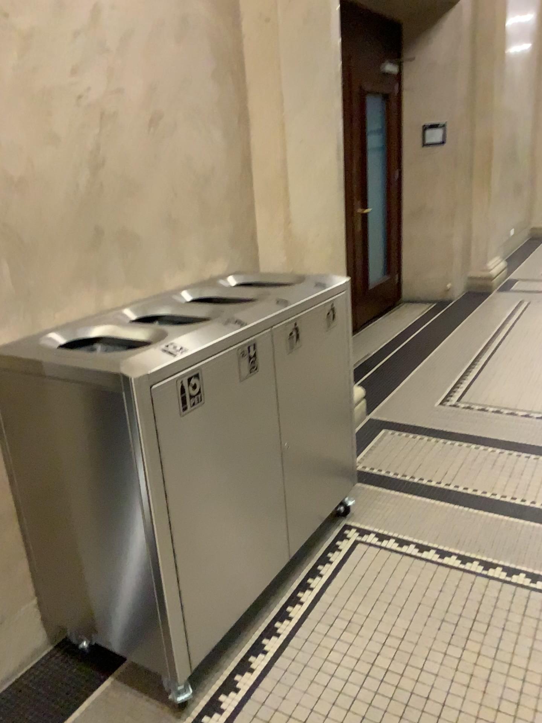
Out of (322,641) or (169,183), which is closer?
(322,641)

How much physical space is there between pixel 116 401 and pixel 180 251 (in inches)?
42.1

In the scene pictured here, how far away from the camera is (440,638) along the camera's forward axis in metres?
1.85

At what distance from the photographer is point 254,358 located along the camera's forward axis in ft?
5.83

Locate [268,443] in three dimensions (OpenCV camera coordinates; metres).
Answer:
(-0.01, 0.27, 1.91)

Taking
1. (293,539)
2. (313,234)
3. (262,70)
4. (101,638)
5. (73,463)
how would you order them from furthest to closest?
(313,234) → (262,70) → (293,539) → (101,638) → (73,463)

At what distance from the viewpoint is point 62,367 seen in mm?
1466

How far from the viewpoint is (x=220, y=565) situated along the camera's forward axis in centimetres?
174

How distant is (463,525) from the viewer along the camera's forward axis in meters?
2.39

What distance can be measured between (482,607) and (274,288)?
52.2 inches

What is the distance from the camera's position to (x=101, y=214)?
6.46ft

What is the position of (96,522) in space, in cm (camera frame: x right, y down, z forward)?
(-47, 43, 159)

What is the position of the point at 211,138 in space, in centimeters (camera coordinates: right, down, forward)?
(-24, -89, 243)

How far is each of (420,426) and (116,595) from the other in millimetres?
2073

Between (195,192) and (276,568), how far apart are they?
145 cm

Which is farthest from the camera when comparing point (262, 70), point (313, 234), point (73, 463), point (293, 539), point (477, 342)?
point (477, 342)

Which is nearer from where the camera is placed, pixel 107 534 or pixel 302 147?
pixel 107 534

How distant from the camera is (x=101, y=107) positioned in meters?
1.93

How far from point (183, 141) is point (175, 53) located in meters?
0.30

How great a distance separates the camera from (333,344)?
7.28 ft

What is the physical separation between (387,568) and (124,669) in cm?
96

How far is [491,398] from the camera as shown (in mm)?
3559
